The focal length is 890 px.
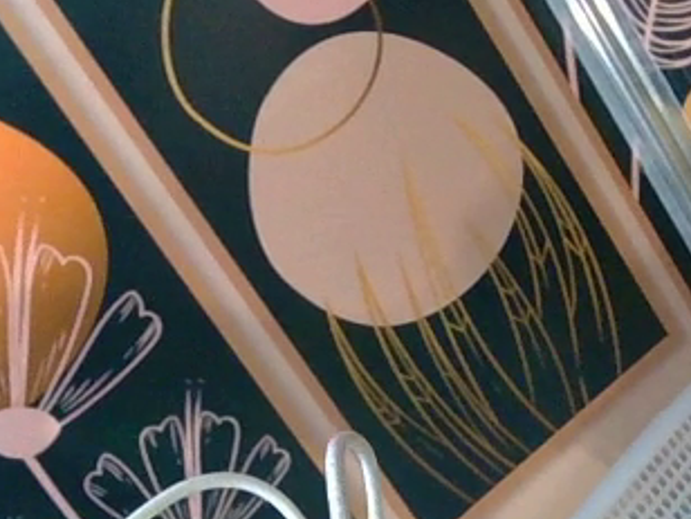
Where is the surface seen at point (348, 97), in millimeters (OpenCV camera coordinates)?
(3, -137, 759)

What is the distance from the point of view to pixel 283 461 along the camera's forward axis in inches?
29.12

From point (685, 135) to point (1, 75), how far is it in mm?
600

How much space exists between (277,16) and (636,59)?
333 mm

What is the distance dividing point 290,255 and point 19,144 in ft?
0.76

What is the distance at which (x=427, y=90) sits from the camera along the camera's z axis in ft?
2.57

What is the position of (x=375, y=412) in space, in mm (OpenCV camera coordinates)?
(26, 132, 767)

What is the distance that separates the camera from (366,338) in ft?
2.51

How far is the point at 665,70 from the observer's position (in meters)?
0.81

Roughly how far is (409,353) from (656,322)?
0.847ft

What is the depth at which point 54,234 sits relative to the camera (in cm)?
67.5

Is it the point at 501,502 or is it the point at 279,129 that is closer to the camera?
the point at 279,129

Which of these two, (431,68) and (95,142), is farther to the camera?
(431,68)

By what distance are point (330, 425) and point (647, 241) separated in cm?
35.5

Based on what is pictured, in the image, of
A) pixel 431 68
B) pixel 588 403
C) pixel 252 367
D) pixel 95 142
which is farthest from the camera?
pixel 588 403

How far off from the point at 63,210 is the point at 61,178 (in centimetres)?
2.4

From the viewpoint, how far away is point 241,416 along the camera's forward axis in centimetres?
72.7

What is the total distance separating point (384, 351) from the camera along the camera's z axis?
77.1 centimetres

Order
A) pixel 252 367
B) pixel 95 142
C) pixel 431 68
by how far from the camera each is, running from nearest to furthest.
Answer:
pixel 95 142, pixel 252 367, pixel 431 68

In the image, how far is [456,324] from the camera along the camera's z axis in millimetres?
793

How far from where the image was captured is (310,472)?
74.7 cm

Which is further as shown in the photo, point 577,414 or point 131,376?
point 577,414

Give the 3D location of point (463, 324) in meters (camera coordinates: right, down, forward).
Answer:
(0.105, 0.058, 0.795)
